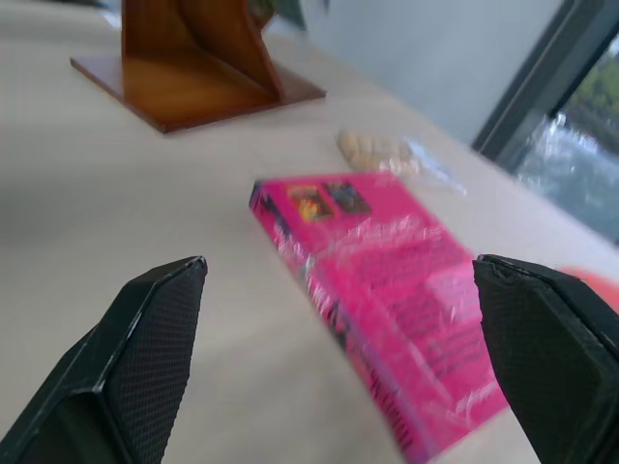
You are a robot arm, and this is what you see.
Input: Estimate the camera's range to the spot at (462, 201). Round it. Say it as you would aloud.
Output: Sixteen inches
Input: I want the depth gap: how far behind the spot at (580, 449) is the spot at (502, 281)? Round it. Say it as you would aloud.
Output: One inch
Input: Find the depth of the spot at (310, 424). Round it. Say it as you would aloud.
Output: Seven inches
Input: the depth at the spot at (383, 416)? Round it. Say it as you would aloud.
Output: Eight inches
